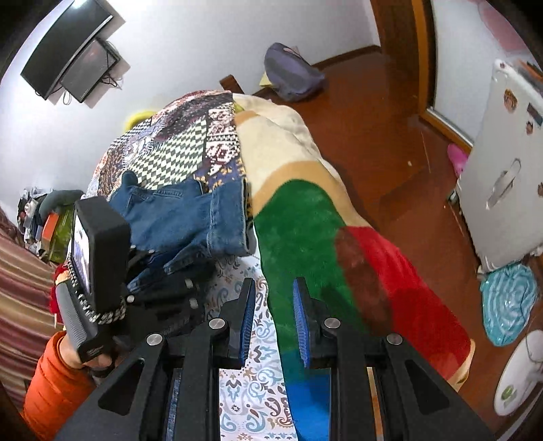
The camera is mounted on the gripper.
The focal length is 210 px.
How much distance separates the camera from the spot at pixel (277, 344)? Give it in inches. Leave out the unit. 6.1
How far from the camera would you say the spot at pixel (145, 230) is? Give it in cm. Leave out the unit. 29.3
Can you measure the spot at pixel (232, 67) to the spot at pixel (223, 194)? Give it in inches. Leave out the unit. 58.2
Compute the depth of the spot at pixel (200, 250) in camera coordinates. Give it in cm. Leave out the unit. 22.2
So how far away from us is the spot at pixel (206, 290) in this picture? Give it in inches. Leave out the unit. 9.1
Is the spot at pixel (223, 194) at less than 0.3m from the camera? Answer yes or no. Yes
